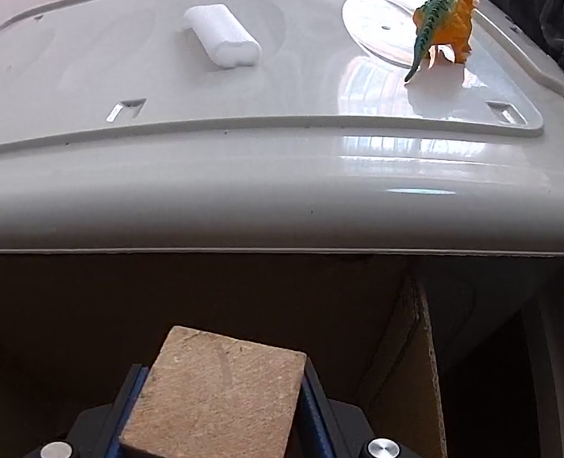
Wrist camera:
<question>The point at (117, 436) vs the point at (207, 59), which is nearer the lens?</question>
<answer>The point at (117, 436)</answer>
<question>Depth of the point at (314, 9) from the viewer?</question>
<answer>34.2 cm</answer>
<question>In this picture, how far from the camera is the point at (342, 132)?</question>
<answer>20.5 cm</answer>
